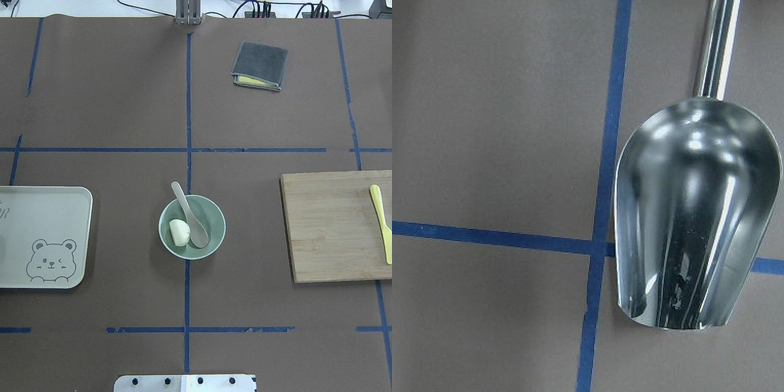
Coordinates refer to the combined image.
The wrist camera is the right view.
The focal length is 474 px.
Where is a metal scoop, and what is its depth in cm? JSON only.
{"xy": [695, 219], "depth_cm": 29.9}
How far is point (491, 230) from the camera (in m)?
0.34
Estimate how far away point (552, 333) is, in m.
0.33
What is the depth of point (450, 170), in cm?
34.5
